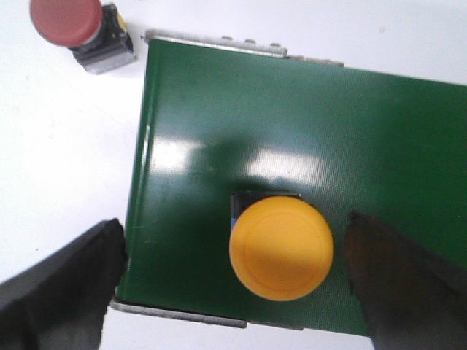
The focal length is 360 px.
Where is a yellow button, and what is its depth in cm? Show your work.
Location: (281, 251)
Opposite edges: (229, 248), (333, 248)
Span in pixels = 333 - 229 = 104 px
Actual span ≈ 3.7 cm
Distance = focal length × actual span / span in pixels = 360 × 3.7 / 104 = 12.8 cm
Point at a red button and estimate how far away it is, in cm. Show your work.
Location: (67, 22)
Opposite edges: (33, 23), (100, 23)
Span in pixels = 100 - 33 = 67 px
Actual span ≈ 3.5 cm
Distance = focal length × actual span / span in pixels = 360 × 3.5 / 67 = 18.8 cm
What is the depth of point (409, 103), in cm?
20.3
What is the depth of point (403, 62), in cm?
26.8
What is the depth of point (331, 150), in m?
0.20
